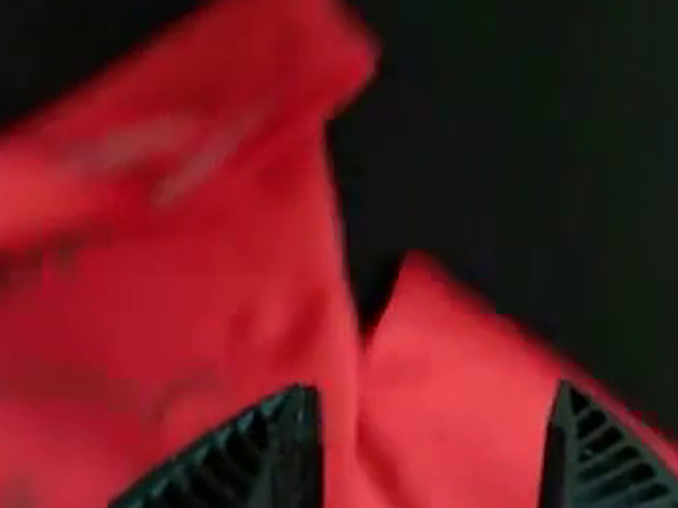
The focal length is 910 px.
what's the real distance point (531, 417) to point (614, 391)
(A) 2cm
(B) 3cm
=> B
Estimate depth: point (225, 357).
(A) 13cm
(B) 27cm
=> B
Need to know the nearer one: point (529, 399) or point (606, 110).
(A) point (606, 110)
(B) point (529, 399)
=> B
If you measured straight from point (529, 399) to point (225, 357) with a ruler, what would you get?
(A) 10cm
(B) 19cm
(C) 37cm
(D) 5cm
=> A
